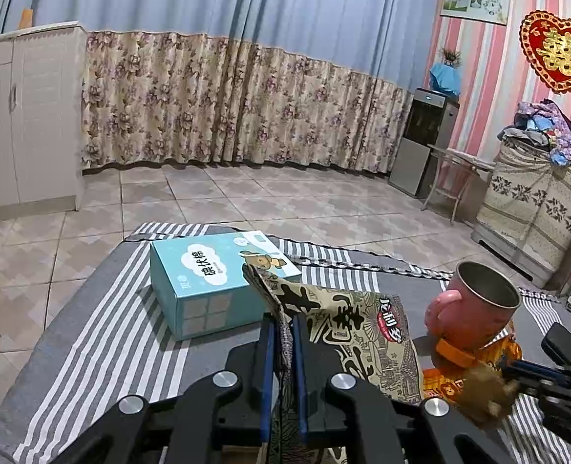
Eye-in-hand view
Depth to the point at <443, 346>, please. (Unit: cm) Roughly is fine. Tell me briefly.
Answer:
The range from the camera to the point at <443, 346> is 23 cm.
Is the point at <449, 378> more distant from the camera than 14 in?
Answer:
no
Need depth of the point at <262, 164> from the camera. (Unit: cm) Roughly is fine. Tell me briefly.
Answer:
The estimated depth of the point at <262, 164> from the camera is 246 cm.
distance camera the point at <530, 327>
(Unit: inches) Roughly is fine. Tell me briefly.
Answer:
The point at <530, 327> is at a depth of 12 in.
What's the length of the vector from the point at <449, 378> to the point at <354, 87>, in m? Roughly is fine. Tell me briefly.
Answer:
Taking depth into account, the point at <449, 378> and the point at <354, 87> are 2.63 m apart.
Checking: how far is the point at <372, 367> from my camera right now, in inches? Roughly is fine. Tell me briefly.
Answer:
The camera sees the point at <372, 367> at a depth of 5 in.
